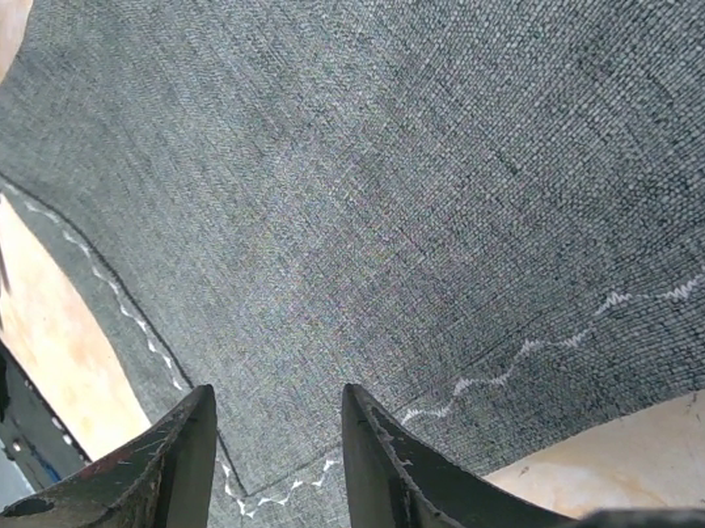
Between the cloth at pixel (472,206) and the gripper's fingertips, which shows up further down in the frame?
In the frame, the gripper's fingertips appear further down.
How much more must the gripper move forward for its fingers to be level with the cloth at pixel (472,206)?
Roughly 0.031 meters ahead of the tips.
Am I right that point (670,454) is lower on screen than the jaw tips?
Yes.
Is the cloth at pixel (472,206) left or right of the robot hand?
That's right.
